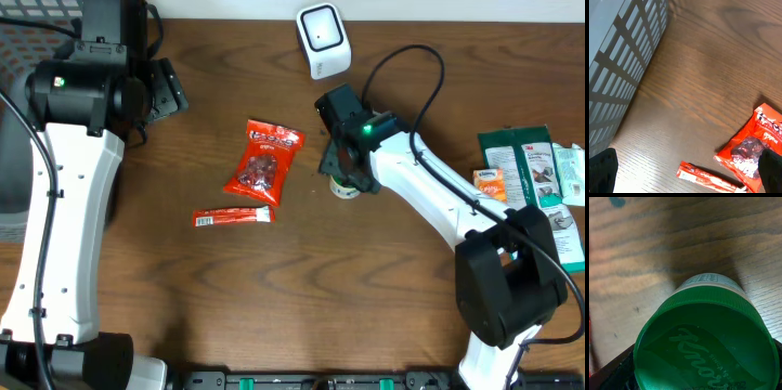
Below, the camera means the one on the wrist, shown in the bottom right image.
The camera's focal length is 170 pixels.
The green Knorr lid located at (705, 350) sits 0.076 m from the camera.
Laterally, the green Knorr lid located at (705, 350) lies away from the gripper tips by 0.002 m to the right.
